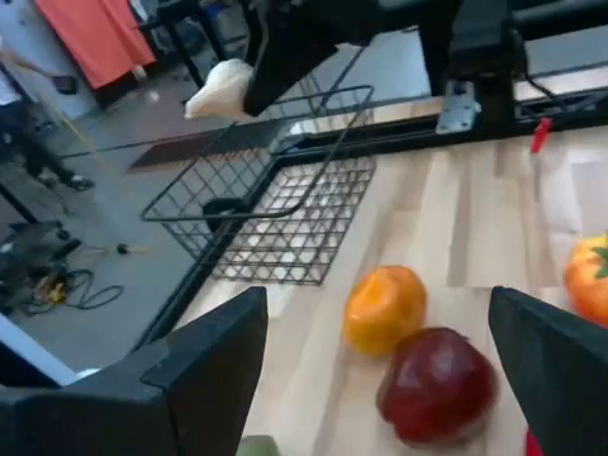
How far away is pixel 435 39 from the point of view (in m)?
0.828

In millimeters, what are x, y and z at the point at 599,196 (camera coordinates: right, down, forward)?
(319, -34, 411)

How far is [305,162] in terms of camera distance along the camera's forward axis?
2.327ft

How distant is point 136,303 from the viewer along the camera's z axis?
2141mm

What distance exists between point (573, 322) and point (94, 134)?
579.9cm

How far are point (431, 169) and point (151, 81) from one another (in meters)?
6.294

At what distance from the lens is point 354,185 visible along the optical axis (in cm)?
59.8

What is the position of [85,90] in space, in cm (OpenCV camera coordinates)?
(-285.6, -180.8, 566.7)

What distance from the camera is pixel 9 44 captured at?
5.176m

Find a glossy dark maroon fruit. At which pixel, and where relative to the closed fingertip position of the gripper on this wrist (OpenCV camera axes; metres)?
[437, 383], offset (0.066, 0.081, 0.150)

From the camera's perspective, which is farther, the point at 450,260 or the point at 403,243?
the point at 403,243

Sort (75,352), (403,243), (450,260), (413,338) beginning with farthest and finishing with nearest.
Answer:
(75,352) → (403,243) → (450,260) → (413,338)

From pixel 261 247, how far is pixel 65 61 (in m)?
6.133

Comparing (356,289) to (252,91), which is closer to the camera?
(252,91)

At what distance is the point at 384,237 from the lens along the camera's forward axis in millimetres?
494

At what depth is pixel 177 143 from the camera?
3.796 metres

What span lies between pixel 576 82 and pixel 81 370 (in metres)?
2.084

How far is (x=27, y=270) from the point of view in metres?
2.809
